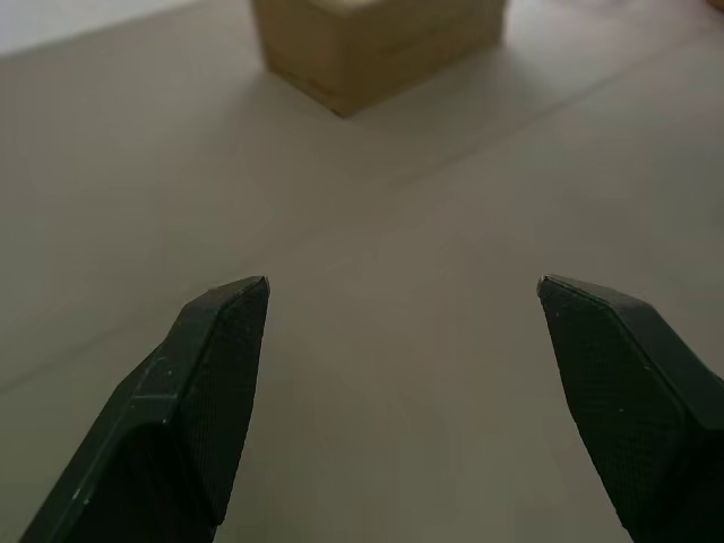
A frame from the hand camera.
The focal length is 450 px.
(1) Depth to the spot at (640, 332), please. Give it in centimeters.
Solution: 6.9 centimeters
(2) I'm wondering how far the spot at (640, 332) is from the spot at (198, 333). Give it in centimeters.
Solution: 6.9 centimeters
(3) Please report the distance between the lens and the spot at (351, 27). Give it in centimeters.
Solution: 33.2 centimeters
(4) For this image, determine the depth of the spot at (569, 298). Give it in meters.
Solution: 0.088 meters
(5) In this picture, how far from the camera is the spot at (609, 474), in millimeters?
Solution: 73 millimeters
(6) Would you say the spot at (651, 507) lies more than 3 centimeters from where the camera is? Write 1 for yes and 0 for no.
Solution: 1
